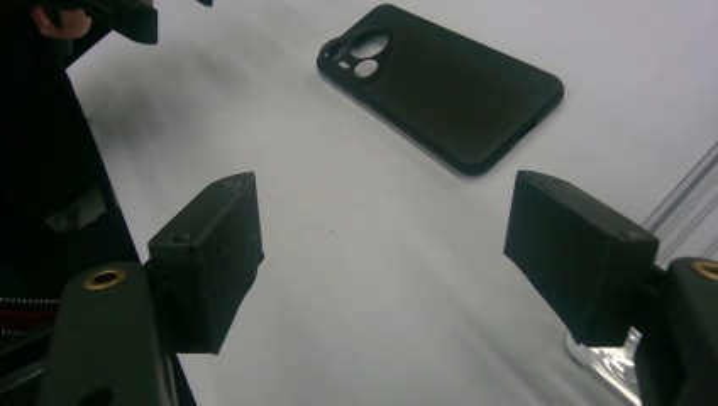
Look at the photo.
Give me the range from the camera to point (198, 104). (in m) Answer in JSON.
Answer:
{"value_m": 0.32}
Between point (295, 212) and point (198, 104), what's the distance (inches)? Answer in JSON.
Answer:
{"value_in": 7}
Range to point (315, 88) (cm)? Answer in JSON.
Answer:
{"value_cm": 28}
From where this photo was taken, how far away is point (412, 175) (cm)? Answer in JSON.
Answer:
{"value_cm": 21}
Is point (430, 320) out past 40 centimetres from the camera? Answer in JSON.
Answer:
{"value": false}
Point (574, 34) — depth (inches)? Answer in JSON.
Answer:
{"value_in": 9}
